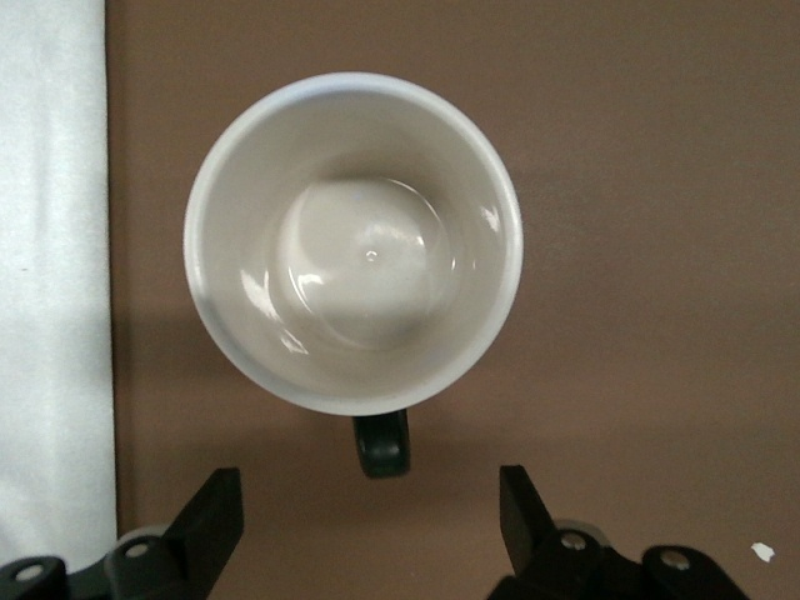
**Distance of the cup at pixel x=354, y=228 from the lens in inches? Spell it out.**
nine inches

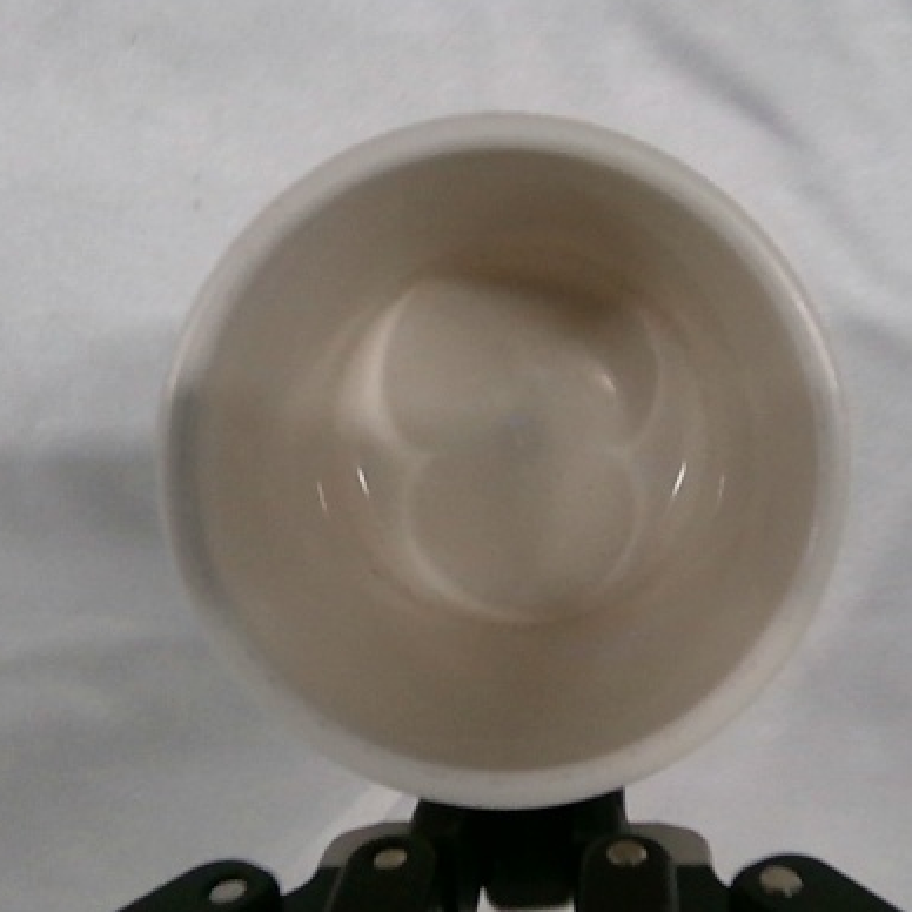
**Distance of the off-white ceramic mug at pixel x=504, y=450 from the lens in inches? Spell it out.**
eight inches

